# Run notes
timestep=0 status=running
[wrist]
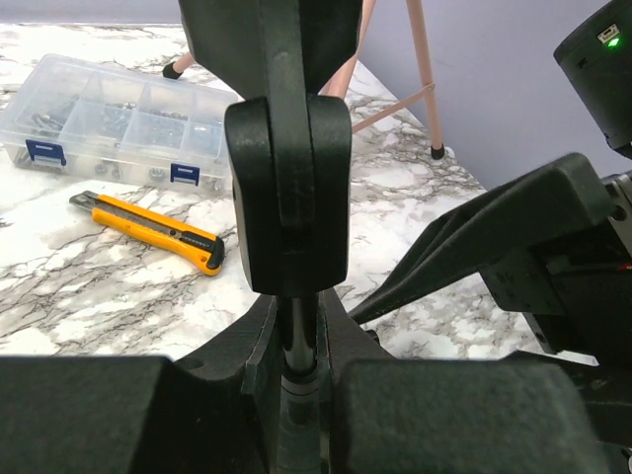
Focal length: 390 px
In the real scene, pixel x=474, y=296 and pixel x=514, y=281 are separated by 26.2 centimeters, point to point.
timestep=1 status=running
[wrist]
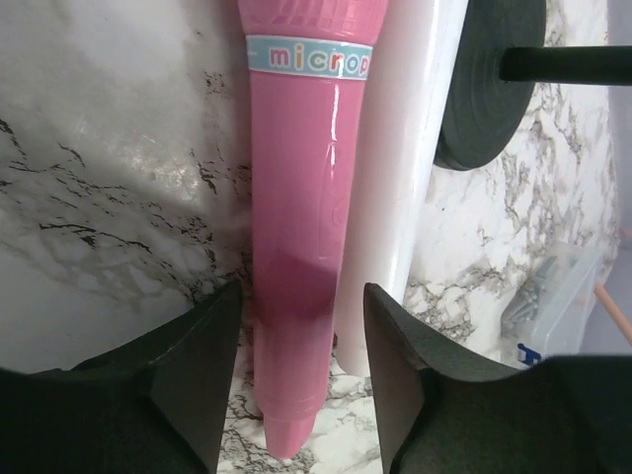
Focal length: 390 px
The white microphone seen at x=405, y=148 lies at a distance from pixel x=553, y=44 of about 21.7 centimeters.
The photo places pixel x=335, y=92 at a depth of 10.6 centimeters.
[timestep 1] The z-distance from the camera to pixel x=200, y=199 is 13.1 centimeters.
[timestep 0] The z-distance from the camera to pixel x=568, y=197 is 11.4 centimeters.
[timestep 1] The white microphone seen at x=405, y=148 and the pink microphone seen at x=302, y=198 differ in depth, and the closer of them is the pink microphone.
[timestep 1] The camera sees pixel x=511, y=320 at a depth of 38.9 centimeters.
